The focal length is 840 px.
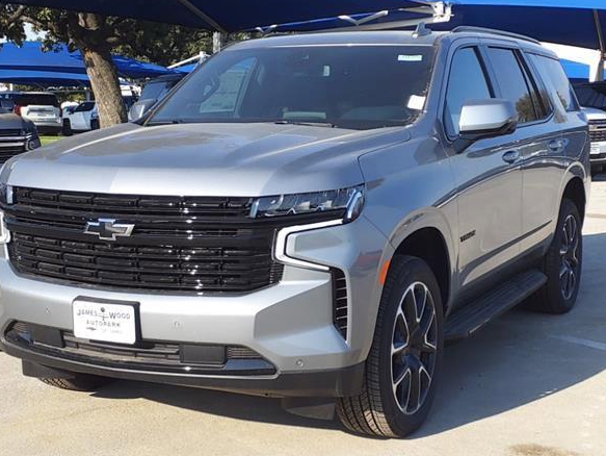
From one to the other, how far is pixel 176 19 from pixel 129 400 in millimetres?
11546

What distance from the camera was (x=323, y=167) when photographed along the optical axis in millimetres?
3367

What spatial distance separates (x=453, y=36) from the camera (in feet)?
15.7

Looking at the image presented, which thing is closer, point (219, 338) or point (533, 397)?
point (219, 338)

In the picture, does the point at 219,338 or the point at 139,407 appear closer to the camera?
the point at 219,338

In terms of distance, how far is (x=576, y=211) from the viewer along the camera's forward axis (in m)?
6.44

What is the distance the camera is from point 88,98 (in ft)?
175

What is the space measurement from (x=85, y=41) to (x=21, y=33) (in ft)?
39.7

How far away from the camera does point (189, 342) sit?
10.7 feet

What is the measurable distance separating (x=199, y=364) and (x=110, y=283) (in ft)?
1.65

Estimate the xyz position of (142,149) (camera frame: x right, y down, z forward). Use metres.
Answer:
(-0.71, -0.35, 3.68)

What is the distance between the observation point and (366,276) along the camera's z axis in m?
3.33

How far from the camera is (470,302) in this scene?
480 cm

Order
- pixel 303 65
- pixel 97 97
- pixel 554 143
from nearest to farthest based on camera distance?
pixel 303 65 → pixel 554 143 → pixel 97 97

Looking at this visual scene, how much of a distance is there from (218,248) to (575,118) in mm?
4098

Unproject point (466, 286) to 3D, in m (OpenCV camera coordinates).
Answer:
(0.87, 0.31, 4.48)

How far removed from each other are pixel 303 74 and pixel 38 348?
210cm

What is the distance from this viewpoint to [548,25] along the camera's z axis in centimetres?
2071

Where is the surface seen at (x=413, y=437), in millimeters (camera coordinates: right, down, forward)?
(508, 967, 3874)

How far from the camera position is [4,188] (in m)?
3.77

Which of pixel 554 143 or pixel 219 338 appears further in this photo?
pixel 554 143

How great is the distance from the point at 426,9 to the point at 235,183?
10879 millimetres

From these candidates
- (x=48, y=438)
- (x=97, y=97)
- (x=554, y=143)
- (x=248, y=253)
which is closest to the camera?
(x=248, y=253)
